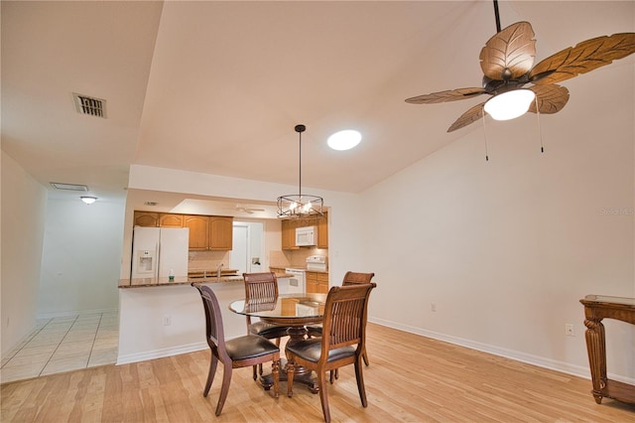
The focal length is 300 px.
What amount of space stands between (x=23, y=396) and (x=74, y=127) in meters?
2.35

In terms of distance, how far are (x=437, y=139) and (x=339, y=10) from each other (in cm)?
258

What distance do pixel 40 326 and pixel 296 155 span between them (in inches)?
206

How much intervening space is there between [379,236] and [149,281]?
359cm

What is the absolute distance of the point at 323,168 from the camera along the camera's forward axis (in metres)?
4.40

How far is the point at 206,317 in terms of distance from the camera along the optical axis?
2672mm

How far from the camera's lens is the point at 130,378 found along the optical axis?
2920mm

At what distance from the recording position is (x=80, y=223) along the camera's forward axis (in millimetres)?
6117

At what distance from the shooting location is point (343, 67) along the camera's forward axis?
2510 mm

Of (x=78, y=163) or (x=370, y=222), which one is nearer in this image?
(x=78, y=163)

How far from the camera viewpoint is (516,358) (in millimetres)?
3352

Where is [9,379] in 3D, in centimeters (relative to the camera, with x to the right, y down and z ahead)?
(-298, 163, 286)

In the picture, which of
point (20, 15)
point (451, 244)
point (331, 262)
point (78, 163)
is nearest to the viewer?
point (20, 15)

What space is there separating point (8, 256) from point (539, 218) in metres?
6.10

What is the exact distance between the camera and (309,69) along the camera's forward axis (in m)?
2.47

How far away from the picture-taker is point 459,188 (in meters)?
4.09

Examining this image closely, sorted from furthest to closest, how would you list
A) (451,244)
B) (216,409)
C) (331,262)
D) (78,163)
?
(331,262) → (451,244) → (78,163) → (216,409)

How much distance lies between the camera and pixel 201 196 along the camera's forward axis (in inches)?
160

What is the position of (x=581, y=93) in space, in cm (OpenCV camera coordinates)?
(260, -116, 291)

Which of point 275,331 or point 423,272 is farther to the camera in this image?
point 423,272

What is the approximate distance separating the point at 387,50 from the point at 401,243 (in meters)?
3.16

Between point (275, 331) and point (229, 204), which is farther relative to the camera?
point (229, 204)

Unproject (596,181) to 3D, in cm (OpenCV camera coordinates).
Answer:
(276, -30, 292)
